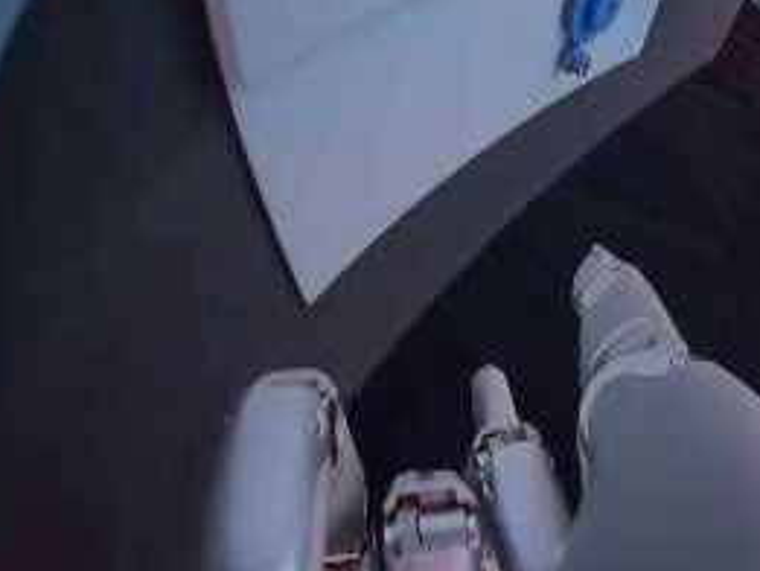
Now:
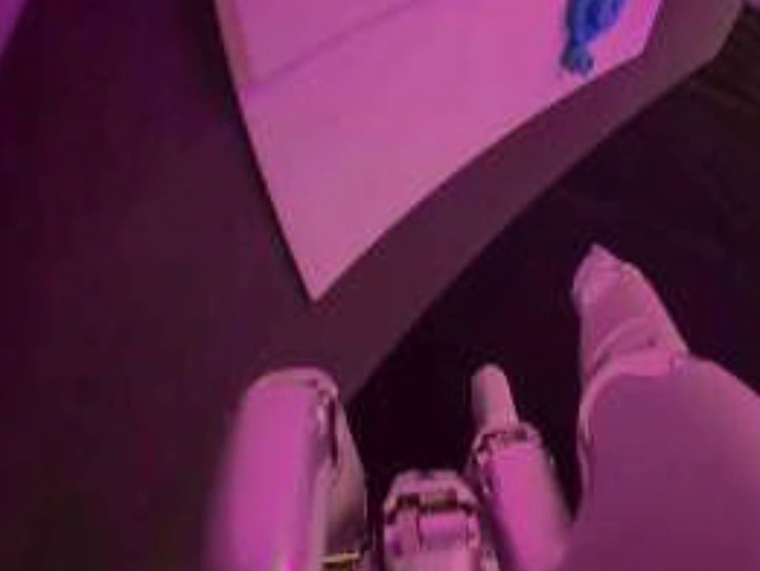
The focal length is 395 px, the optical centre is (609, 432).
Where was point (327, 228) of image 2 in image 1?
[322, 232]
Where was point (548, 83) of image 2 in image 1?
[546, 83]
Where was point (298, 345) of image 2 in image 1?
[295, 348]
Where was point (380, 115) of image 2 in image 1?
[375, 116]
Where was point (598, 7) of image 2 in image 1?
[594, 8]
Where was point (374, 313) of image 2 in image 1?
[370, 315]
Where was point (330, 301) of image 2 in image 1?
[326, 304]
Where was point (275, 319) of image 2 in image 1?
[270, 322]
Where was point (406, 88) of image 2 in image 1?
[402, 90]
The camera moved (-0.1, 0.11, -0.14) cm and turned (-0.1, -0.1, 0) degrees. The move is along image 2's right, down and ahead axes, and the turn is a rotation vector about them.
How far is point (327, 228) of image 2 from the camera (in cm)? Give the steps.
In image 1: (322, 232)
Lens distortion: too large to triangulate
Depth by eye ~ 16.1 cm
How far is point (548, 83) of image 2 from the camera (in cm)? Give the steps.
In image 1: (546, 83)
Lens distortion: too large to triangulate
Depth by eye ~ 26.2 cm
